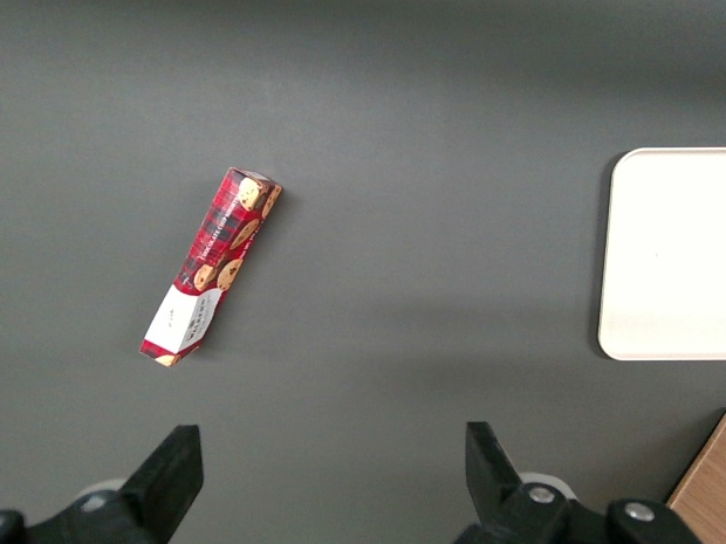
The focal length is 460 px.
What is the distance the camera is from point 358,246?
1.771 feet

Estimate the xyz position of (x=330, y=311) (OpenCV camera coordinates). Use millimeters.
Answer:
(-39, 49, 553)

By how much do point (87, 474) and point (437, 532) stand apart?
1.582 ft

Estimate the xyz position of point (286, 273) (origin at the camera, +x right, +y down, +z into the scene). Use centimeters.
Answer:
(-9.2, 0.2, 54.4)

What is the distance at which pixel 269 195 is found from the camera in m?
0.477

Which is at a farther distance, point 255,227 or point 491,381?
point 491,381

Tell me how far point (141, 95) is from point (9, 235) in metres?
0.226

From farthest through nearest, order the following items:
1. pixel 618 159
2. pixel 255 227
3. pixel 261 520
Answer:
pixel 261 520 → pixel 618 159 → pixel 255 227

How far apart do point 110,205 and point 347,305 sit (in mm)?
298

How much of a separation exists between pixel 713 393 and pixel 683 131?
0.336 meters

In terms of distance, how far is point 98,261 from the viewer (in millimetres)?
534

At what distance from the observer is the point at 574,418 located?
0.582 meters

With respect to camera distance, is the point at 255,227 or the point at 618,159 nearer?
the point at 255,227

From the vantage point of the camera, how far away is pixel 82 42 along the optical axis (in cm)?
49.5

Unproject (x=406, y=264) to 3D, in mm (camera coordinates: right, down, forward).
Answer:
(52, -8, 543)

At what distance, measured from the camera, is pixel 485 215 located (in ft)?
1.756

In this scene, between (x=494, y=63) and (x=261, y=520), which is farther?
(x=261, y=520)

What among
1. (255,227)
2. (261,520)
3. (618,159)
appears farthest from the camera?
(261,520)

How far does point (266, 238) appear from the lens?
53.5 centimetres

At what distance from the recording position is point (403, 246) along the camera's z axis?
0.540m

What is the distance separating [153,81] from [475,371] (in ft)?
1.663

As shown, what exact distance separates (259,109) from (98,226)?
9.11 inches

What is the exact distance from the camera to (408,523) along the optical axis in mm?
613
